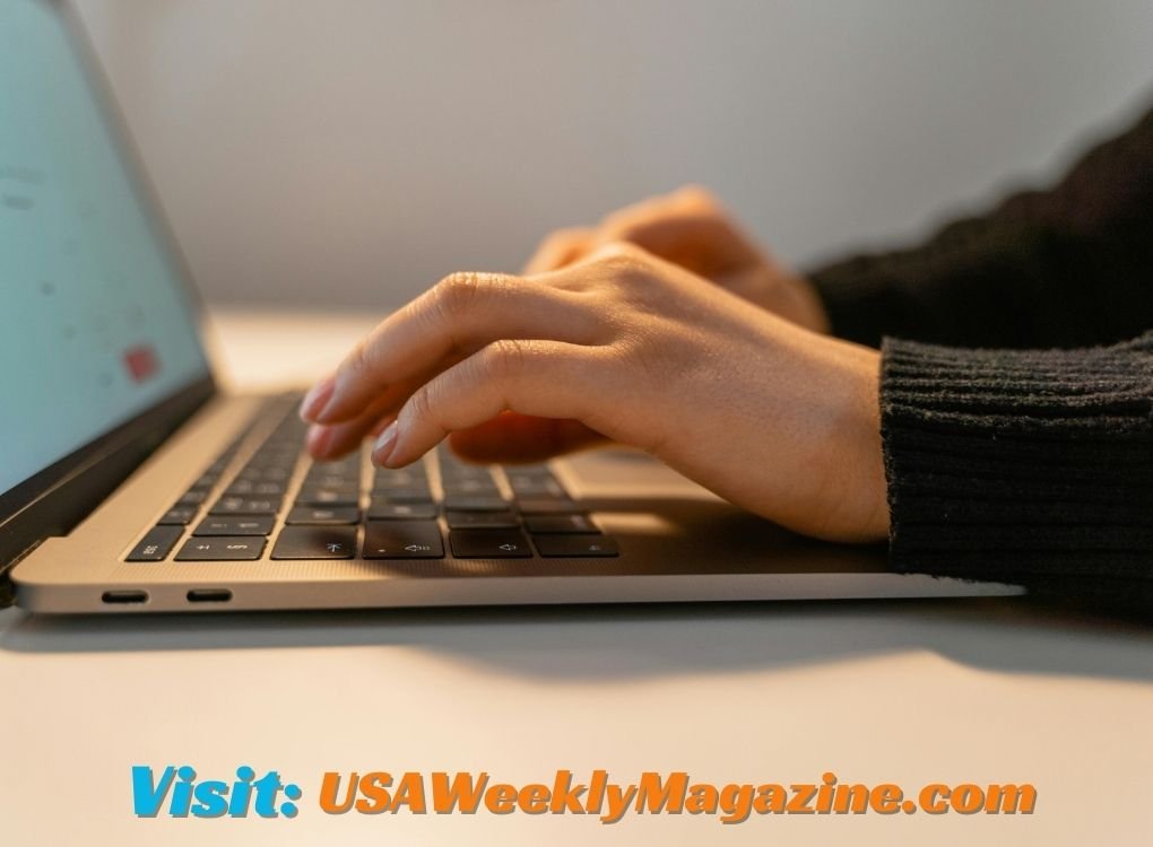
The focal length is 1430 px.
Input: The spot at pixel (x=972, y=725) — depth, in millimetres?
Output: That's 262 mm.
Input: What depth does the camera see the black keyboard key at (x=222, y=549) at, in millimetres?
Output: The camera is 294 mm from the black keyboard key at (x=222, y=549).
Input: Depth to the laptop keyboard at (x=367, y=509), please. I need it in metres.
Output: Approximately 0.333 m.
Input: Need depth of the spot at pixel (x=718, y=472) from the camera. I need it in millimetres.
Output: Maybe 314 mm.
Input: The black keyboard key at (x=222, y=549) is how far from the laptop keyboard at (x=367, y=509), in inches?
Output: Looks like 1.8 in.
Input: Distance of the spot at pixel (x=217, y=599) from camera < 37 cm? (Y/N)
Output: Y
